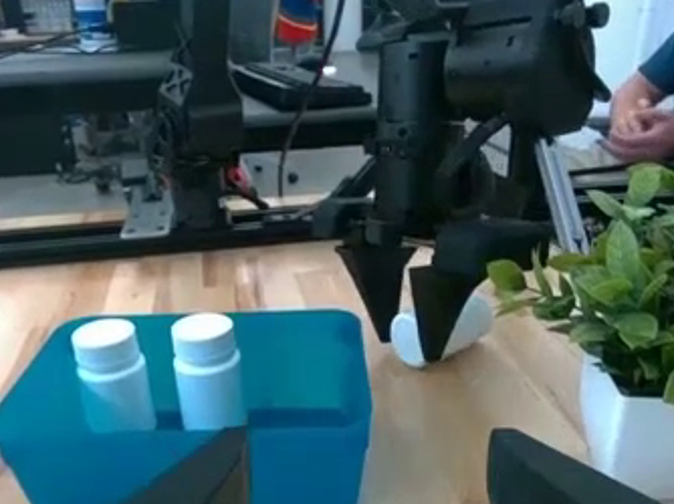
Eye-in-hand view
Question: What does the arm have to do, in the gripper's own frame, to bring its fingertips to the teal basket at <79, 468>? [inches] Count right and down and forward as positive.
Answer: (-4.8, 4.2, 6.9)

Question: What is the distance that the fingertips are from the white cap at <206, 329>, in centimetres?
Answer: 27.7

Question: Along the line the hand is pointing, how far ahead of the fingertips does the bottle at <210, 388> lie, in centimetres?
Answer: 25.2

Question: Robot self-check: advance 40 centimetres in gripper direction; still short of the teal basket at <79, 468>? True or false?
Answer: False

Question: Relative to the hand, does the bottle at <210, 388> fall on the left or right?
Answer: left

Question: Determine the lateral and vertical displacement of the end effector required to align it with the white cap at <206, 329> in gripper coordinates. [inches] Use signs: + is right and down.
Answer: (-2.8, 2.6)

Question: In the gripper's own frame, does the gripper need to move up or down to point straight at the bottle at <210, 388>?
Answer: down

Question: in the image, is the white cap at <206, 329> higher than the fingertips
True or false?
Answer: True

